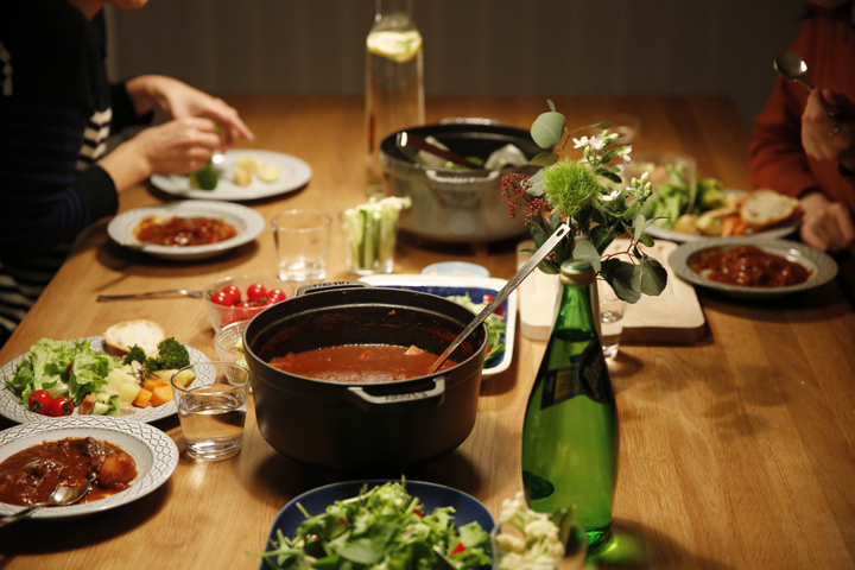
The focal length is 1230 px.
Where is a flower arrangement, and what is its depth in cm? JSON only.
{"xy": [588, 208], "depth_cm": 124.8}
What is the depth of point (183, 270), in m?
1.873
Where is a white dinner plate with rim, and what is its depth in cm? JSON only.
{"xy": [767, 246], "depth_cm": 187.6}
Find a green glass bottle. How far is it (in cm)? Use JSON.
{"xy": [572, 416], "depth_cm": 117.6}
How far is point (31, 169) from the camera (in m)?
1.955
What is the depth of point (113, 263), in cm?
189.5
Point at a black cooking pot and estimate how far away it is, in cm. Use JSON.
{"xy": [367, 405], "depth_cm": 118.6}
